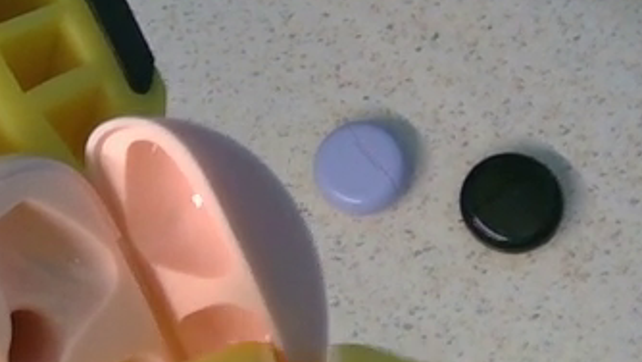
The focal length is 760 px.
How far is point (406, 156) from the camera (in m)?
0.384
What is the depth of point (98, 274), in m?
0.092
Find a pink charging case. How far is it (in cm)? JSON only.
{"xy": [29, 278], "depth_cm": 8.7}
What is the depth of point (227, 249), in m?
0.086
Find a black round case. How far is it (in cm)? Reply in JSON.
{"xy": [514, 199], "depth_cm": 35.8}
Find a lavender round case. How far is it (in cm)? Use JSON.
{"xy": [364, 166], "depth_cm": 38.3}
